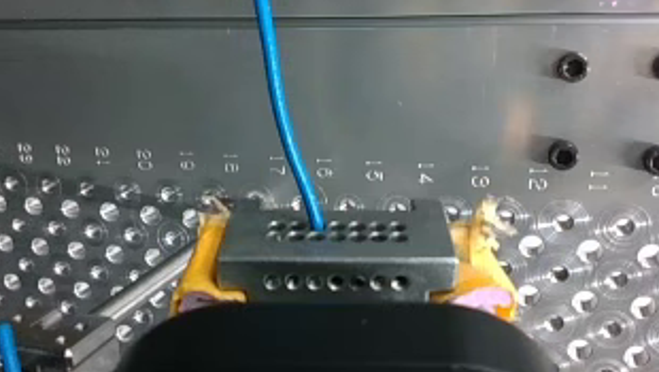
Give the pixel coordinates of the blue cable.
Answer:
[279, 98]

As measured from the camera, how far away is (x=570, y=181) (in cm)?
22.4

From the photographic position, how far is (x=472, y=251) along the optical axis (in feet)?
0.41

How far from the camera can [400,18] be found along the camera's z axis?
0.23 meters

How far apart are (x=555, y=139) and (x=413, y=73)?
0.180ft

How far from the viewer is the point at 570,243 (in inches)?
9.07

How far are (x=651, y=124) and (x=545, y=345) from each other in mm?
91

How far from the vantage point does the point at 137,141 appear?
270mm

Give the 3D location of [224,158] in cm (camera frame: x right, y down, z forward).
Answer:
(-4.3, -1.1, 26.1)

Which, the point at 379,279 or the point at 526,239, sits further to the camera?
the point at 526,239

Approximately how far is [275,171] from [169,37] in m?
0.07

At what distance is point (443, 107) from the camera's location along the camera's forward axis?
9.05 inches

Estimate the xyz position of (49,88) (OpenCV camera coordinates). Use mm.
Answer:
(-120, -42, 275)

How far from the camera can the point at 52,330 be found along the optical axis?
0.16 metres

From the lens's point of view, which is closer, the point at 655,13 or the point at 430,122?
the point at 655,13

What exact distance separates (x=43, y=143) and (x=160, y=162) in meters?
0.06

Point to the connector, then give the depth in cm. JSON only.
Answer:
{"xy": [332, 249], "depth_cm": 11.8}

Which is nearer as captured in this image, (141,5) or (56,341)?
(56,341)

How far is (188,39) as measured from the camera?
25.1cm
